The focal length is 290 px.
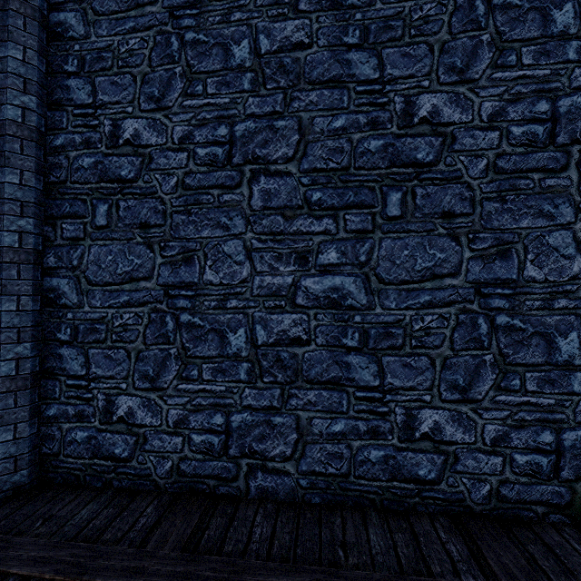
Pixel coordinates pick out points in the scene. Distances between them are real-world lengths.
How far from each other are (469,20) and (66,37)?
4872 millimetres

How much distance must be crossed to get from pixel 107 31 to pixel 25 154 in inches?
73.2

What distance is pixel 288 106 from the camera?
339cm

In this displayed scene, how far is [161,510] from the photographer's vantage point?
313cm

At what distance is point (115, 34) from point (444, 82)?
4.02m

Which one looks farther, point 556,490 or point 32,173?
point 32,173

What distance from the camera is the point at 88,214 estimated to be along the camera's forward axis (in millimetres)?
3629

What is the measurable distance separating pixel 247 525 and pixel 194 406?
1318 millimetres

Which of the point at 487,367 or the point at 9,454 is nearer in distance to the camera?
the point at 487,367

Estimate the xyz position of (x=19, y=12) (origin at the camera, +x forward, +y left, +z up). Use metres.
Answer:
(3.48, 3.25, 3.34)

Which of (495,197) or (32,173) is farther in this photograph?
(32,173)

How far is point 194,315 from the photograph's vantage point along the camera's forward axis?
3453 millimetres

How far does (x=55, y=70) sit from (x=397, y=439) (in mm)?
6130

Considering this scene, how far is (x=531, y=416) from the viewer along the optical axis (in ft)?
9.97

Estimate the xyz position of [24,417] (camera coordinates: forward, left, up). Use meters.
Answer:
(3.46, 3.16, -1.51)

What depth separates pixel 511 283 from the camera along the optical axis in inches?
122

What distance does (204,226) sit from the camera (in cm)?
346

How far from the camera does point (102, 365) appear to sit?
3.56 meters

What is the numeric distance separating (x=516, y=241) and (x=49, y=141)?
224 inches

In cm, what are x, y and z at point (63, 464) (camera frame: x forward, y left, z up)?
(359, 281, -215)

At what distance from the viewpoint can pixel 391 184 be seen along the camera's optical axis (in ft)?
10.6
